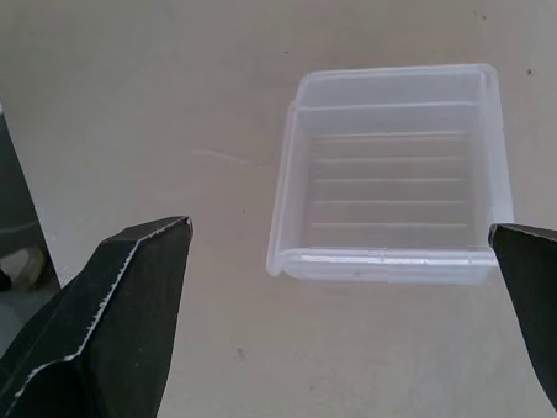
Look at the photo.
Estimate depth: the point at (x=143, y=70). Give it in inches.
The point at (x=143, y=70) sits about 13.2 inches away.
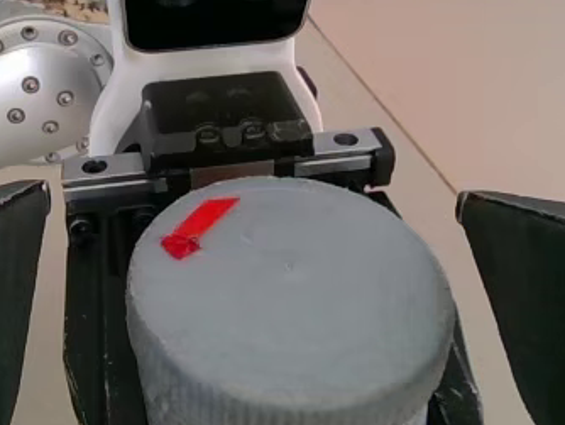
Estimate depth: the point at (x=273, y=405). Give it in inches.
The point at (x=273, y=405) sits about 3.1 inches away.
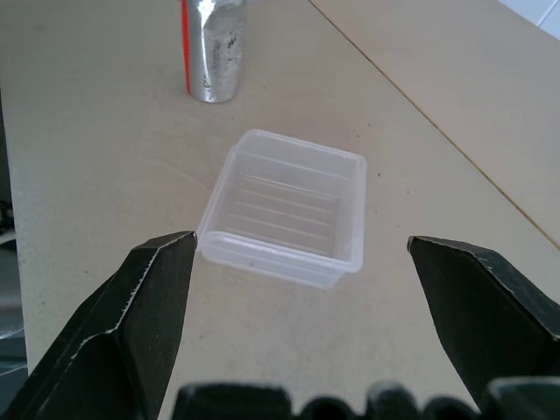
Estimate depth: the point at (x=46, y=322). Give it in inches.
The point at (x=46, y=322) sits about 8.0 inches away.
